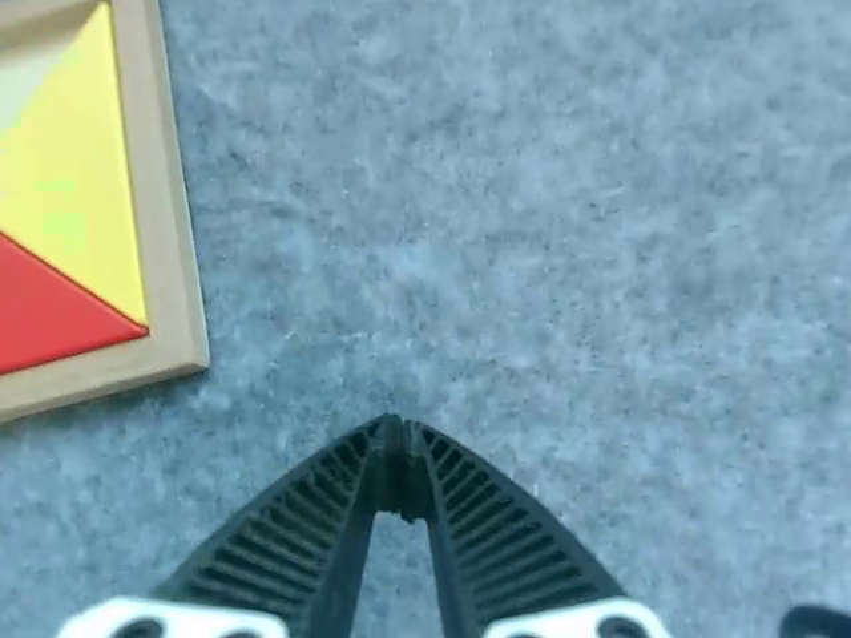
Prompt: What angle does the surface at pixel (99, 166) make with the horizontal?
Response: 2°

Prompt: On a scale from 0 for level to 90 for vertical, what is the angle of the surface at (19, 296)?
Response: 3°

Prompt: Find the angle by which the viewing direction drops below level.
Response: 76°

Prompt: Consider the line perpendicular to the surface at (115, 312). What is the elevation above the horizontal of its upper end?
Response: 87°

